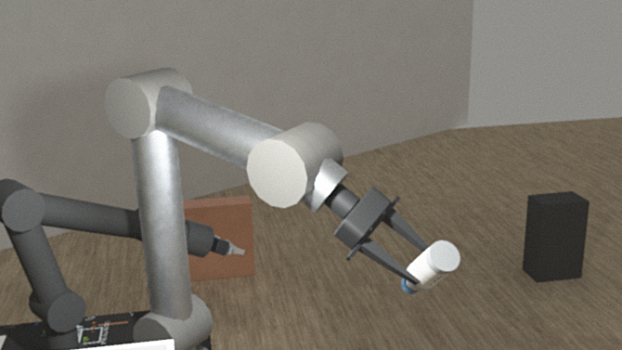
how far away is the bottle near 432,266 from the camera in this shot
A rough figure will do.
=> The bottle near 432,266 sits about 1.0 m away.
How far does the point at 102,344 lie from the point of view of this shot? A rough figure will do.
=> 1.5 m or so.
how far behind the point at 436,276, depth-wise, is the point at 333,329? A rough figure will do.
=> Estimated 1.8 m.
